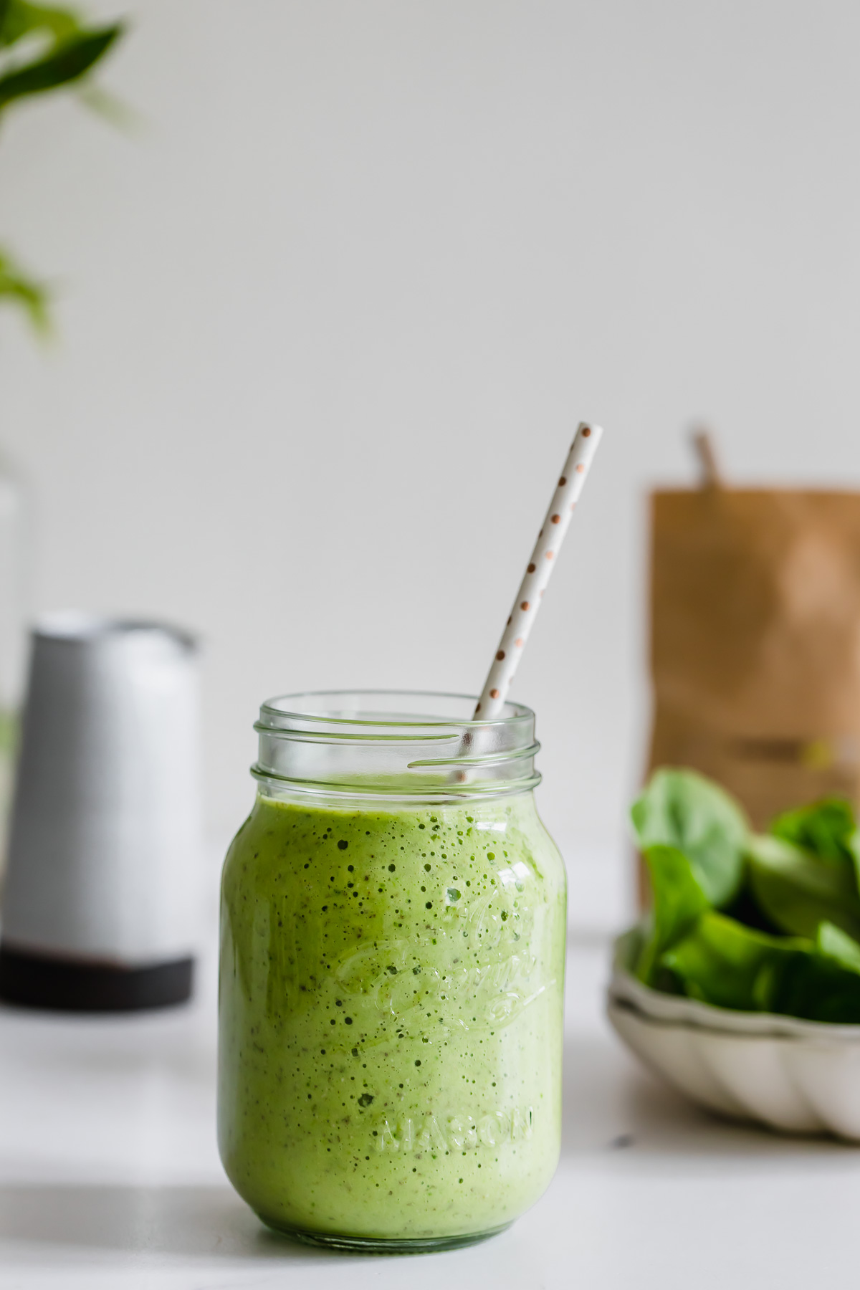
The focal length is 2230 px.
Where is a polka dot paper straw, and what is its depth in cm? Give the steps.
Position in the image: (539, 570)
Edge pixels: (485, 720), (590, 426)
Size in the image = sqrt((590 - 485)**2 + (720 - 426)**2) = 312 px
Real size ~ 7.5 cm
Depth = focal length * real size / size in the image = 2230 * 7.5 / 312 = 53.6 cm
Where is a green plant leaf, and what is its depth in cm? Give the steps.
Position in the image: (695, 828)
Edge pixels: (651, 777), (740, 883)
Size in the image = sqrt((740 - 651)**2 + (883 - 777)**2) = 138 px
Real size ~ 4.2 cm
Depth = focal length * real size / size in the image = 2230 * 4.2 / 138 = 67.9 cm
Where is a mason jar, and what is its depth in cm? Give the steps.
Position in the image: (392, 974)
Edge pixels: (388, 1249), (392, 696)
Size in the image = sqrt((392 - 388)**2 + (1249 - 696)**2) = 553 px
Real size ~ 12.9 cm
Depth = focal length * real size / size in the image = 2230 * 12.9 / 553 = 52.0 cm
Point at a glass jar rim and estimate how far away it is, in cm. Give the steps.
Position in the image: (393, 744)
Edge pixels: (259, 739), (538, 749)
Size in the image = sqrt((538 - 259)**2 + (749 - 739)**2) = 279 px
Real size ~ 6.6 cm
Depth = focal length * real size / size in the image = 2230 * 6.6 / 279 = 52.8 cm
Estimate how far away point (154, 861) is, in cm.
75.8
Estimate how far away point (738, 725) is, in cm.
86.0
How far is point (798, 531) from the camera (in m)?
0.853
